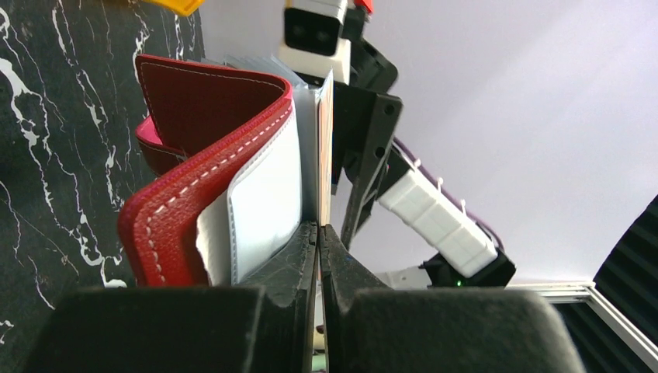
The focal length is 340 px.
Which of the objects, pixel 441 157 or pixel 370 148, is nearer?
pixel 370 148

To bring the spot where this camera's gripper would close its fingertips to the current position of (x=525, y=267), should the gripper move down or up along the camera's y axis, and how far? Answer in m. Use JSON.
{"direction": "down", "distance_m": 0.180}

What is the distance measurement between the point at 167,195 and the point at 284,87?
0.06m

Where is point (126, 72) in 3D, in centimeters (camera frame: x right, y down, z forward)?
(-17.9, -10.6, 30.2)

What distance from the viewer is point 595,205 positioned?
0.75 metres

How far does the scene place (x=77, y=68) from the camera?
0.776ft

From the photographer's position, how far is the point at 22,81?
190 millimetres

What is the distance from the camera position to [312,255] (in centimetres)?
10.4

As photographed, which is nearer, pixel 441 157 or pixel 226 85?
pixel 226 85

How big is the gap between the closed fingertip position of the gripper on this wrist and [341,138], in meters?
0.13

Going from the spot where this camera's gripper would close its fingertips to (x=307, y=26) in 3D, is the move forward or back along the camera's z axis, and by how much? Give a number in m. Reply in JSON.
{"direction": "forward", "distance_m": 0.090}

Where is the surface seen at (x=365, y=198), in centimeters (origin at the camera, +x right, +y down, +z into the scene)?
(3.1, 0.6, 24.8)

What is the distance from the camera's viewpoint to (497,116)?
62.9 centimetres

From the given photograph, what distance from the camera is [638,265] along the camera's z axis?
218.8 cm

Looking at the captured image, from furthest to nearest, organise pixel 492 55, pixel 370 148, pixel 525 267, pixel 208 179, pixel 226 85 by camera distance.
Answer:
pixel 525 267 > pixel 492 55 > pixel 370 148 > pixel 226 85 > pixel 208 179

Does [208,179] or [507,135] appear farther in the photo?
[507,135]

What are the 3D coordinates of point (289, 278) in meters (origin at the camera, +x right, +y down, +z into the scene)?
(-0.009, 0.022, 0.084)

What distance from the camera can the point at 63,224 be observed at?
0.22 meters

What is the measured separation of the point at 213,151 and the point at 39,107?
192 millimetres

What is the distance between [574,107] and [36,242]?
795 millimetres

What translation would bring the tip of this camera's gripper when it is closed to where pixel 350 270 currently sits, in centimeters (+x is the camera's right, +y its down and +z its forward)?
(1.0, 0.4, -5.9)

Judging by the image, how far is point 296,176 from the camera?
0.385ft

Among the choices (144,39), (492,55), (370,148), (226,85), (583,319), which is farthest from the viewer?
(583,319)

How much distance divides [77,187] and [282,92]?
202mm

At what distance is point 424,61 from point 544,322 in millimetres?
614

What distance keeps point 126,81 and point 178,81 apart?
0.22m

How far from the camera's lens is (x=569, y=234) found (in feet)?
2.62
